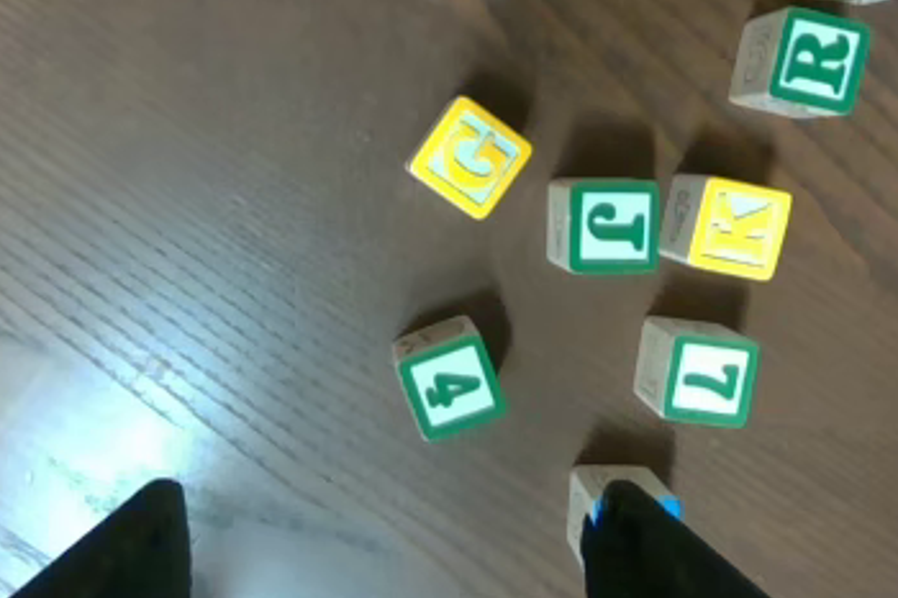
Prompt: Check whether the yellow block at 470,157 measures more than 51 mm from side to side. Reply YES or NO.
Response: NO

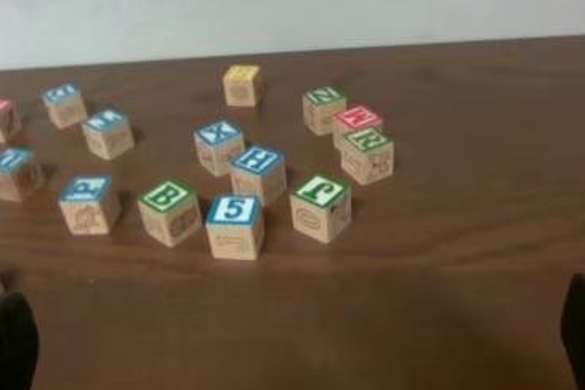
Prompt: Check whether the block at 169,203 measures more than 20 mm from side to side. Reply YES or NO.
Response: YES

